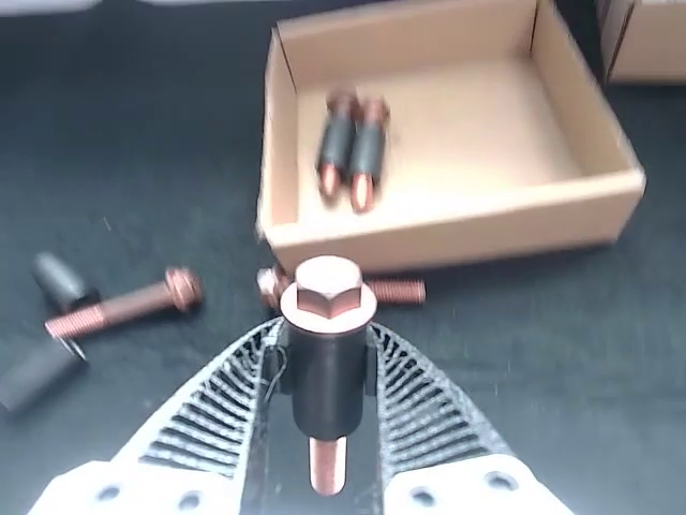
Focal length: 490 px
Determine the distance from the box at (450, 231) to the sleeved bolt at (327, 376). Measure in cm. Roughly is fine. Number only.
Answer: 11
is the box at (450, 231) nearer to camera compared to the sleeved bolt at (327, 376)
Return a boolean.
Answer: False
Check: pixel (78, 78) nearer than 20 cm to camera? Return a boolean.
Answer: False
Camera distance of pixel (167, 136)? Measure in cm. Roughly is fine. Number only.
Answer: 32
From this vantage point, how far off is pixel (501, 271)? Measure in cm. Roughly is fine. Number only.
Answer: 23
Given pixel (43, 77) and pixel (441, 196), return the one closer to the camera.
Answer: pixel (441, 196)
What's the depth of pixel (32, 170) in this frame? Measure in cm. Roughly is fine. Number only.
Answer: 33
